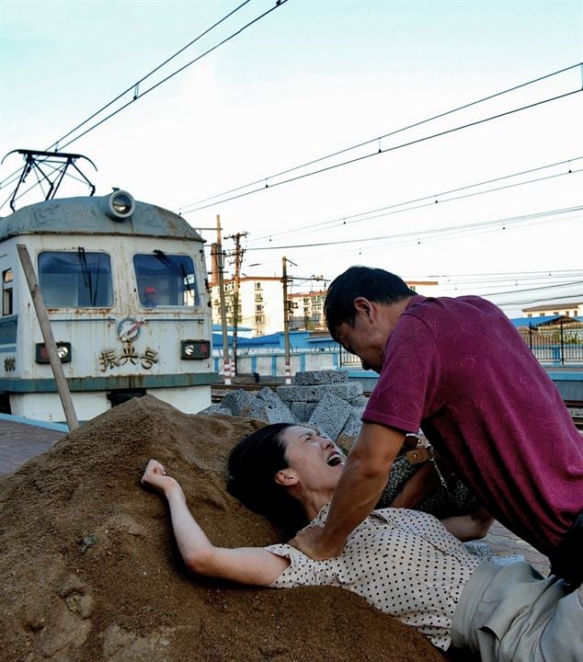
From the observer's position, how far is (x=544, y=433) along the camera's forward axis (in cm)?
219

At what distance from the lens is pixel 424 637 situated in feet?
7.84

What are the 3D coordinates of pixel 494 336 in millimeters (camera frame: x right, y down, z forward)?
(583, 15, 2232)

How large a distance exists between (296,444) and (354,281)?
665mm

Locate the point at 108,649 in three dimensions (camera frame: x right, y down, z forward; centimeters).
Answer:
(-51, 88, 214)

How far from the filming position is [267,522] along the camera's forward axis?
9.66 ft

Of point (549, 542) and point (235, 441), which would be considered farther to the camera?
point (235, 441)

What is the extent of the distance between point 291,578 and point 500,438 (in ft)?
2.61

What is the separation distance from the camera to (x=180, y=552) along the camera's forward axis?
2375mm

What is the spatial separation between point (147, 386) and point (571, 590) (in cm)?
794

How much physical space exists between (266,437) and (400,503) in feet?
1.94

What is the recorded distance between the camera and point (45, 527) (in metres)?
2.61

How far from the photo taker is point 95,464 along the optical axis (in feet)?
9.53

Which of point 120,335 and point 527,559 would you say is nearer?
point 527,559

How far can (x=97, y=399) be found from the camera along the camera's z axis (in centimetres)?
948

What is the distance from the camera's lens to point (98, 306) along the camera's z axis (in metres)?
9.69

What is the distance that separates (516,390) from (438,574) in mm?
654

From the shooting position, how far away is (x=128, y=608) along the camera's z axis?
226cm

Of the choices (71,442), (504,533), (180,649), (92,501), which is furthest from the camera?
(504,533)

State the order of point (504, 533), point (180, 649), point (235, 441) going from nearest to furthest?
1. point (180, 649)
2. point (235, 441)
3. point (504, 533)

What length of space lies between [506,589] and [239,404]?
6503 millimetres

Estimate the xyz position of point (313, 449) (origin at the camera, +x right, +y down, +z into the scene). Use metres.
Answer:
(0.08, 0.42, 2.77)

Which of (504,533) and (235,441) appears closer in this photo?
(235,441)
